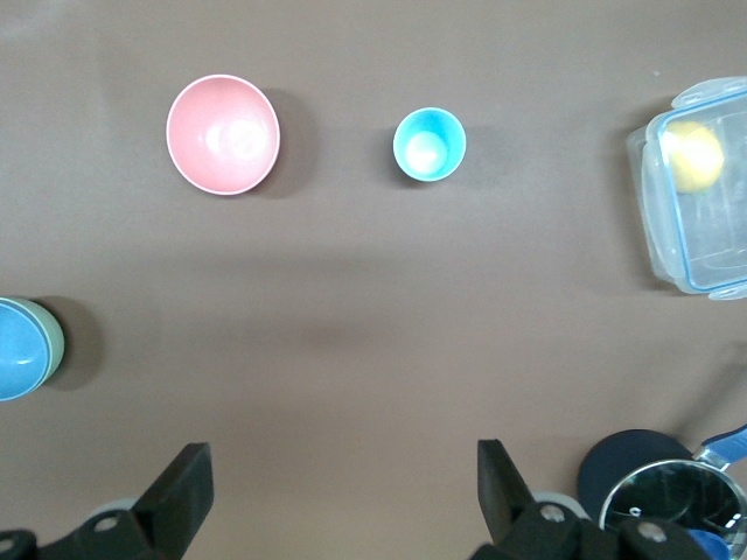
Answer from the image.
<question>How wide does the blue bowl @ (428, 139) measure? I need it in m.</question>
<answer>0.082</answer>
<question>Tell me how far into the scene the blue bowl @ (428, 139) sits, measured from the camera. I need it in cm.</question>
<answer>54.7</answer>
